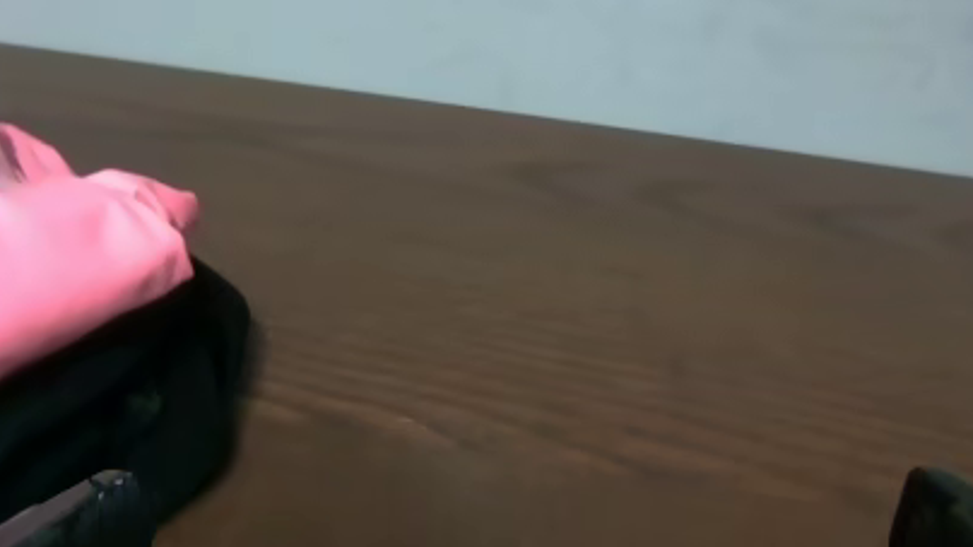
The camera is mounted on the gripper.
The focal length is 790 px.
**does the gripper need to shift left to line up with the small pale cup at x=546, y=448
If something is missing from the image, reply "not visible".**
not visible

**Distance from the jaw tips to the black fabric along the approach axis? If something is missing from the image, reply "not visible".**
about 12.8 cm

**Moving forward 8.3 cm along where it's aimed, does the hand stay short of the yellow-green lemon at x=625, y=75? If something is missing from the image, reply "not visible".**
not visible

